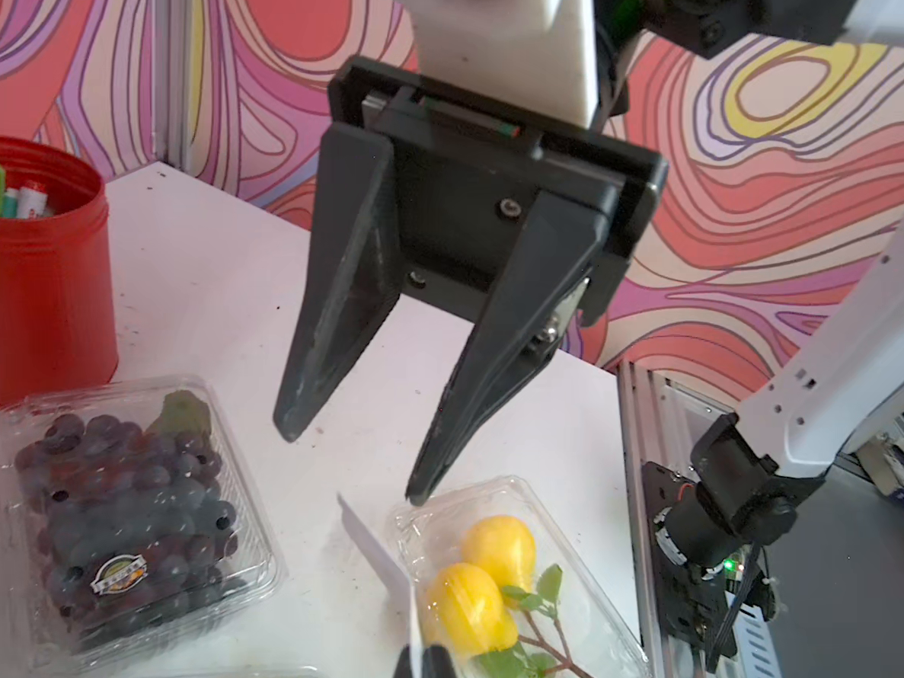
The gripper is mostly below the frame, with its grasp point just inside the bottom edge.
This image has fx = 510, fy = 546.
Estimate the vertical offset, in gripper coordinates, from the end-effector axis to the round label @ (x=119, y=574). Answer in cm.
11.5 cm down
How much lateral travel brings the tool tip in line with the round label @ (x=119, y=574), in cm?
15.9 cm left
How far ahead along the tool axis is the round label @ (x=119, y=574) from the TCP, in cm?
approx. 13.7 cm
